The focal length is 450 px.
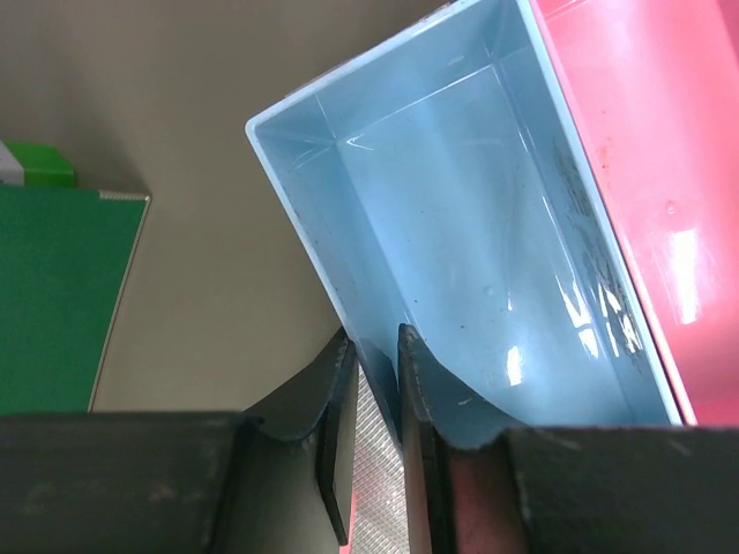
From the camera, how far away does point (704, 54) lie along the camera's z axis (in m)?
0.16

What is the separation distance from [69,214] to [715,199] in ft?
0.81

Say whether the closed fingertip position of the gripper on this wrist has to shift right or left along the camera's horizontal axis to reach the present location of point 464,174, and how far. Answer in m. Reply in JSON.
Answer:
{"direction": "right", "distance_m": 0.035}

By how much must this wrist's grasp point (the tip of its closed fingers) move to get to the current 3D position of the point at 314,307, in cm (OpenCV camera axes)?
(-2.8, -0.6, 5.5)

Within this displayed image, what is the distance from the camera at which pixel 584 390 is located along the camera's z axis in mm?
195

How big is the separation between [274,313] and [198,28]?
127 millimetres

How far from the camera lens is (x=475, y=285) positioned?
19.2cm

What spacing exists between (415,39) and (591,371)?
0.498 ft

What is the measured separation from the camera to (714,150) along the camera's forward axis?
16.3cm

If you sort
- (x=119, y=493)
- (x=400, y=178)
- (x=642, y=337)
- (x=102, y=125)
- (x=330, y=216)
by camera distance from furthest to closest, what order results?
(x=102, y=125)
(x=400, y=178)
(x=330, y=216)
(x=642, y=337)
(x=119, y=493)

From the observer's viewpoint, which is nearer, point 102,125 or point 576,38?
point 576,38

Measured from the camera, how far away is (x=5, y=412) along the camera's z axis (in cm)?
18.9

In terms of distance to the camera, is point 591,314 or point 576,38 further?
point 591,314

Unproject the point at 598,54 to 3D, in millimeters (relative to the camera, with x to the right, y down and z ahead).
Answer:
(81, -81, 161)

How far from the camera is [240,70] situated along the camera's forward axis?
0.19 m

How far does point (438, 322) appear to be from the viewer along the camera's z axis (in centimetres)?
19.8

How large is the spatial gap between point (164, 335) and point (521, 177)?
0.18 meters

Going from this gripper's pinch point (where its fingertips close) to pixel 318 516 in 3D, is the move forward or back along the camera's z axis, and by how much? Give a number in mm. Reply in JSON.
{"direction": "back", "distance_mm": 84}

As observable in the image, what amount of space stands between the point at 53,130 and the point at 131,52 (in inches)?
2.19

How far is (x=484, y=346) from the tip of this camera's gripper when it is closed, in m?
0.07

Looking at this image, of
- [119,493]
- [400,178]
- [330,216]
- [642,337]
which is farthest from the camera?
[400,178]

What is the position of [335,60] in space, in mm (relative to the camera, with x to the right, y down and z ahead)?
(-16, -88, 181)

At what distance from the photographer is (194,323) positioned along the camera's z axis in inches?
8.56

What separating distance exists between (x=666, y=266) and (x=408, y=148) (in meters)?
0.11

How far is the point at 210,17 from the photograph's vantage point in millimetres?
188

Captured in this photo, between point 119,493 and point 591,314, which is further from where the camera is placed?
point 591,314

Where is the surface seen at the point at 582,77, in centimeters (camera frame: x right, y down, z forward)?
(7.6, -7.3, 16.3)
